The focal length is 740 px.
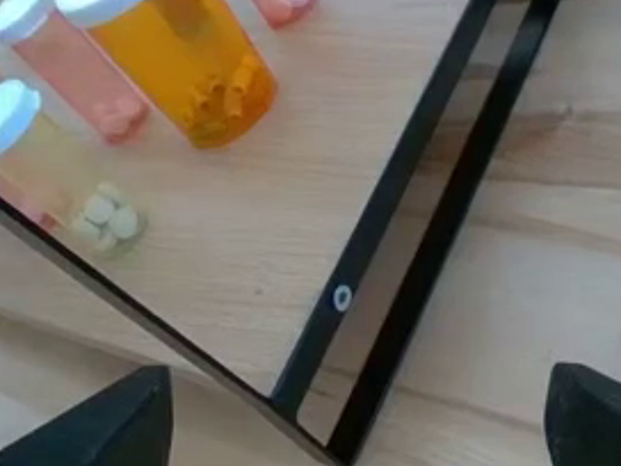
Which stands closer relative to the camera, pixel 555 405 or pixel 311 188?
pixel 555 405

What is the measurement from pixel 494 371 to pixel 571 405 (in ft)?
0.382

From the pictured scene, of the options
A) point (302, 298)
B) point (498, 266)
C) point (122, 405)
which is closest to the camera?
point (122, 405)

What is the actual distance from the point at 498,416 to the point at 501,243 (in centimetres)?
5.7

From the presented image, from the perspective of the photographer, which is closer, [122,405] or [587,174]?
[122,405]

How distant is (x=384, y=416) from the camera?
0.726ft

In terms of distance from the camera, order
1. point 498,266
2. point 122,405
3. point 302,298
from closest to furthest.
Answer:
point 122,405, point 302,298, point 498,266

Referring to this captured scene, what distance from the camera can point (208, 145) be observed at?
0.756 feet

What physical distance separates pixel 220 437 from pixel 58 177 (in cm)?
10.2

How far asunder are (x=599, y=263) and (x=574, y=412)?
12.9cm

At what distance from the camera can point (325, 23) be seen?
245mm

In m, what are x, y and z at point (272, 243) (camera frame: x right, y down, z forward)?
(-0.010, 0.003, 0.191)

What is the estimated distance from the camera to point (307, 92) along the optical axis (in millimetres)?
227

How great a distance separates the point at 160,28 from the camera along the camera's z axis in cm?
20.4

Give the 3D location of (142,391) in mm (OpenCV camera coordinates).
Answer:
(-22, 20, 95)

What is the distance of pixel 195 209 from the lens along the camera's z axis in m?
0.216

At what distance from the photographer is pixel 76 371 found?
0.284 m

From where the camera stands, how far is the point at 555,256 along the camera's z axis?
0.225 m

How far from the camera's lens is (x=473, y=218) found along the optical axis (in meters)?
0.247

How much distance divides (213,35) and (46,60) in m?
0.063

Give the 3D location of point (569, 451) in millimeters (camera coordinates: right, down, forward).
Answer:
(34, 29, 100)

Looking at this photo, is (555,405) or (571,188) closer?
(555,405)

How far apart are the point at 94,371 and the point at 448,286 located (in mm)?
136
